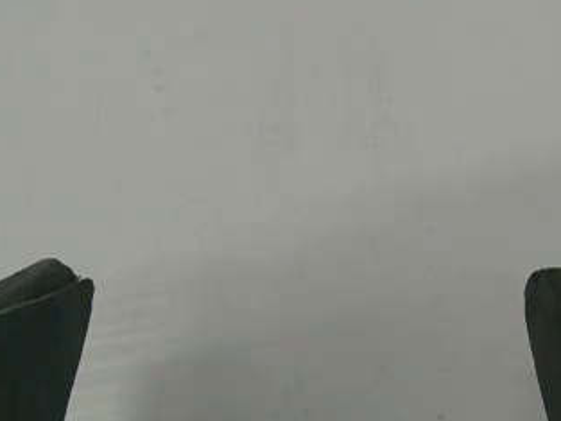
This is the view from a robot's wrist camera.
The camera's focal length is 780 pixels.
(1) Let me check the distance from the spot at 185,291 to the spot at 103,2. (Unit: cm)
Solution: ~10.6 centimetres
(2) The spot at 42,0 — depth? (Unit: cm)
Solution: Looks like 25.4 centimetres.
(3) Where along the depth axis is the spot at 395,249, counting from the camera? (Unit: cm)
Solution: It's 21.6 centimetres away.
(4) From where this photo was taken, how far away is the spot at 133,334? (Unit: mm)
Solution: I'd estimate 203 millimetres.
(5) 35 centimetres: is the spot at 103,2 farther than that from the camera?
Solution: no
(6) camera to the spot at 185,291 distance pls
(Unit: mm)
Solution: The camera is 209 millimetres from the spot at 185,291.
